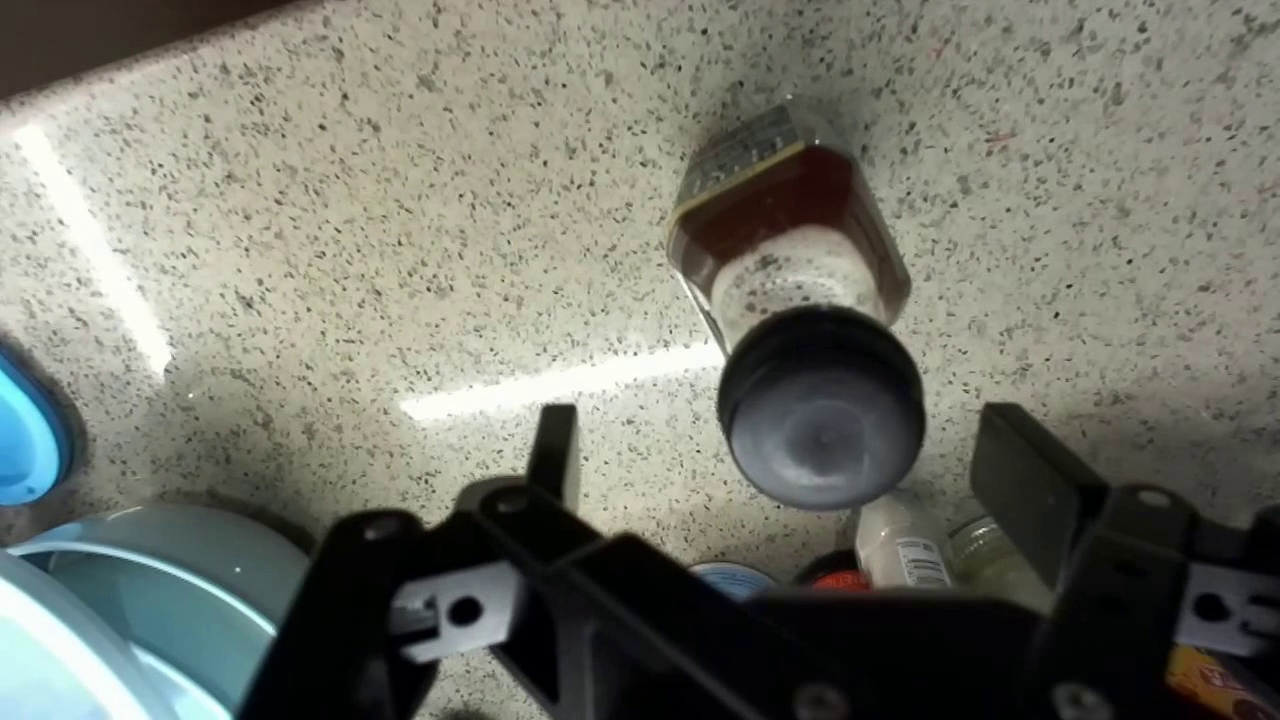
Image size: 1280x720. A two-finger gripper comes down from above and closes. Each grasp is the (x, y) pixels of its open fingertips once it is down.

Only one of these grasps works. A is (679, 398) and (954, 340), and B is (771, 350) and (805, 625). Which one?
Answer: A

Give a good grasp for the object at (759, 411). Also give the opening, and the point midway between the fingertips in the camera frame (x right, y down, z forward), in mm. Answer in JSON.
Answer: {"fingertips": [[678, 397], [954, 334]], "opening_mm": 64, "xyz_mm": [39, 1, 171]}

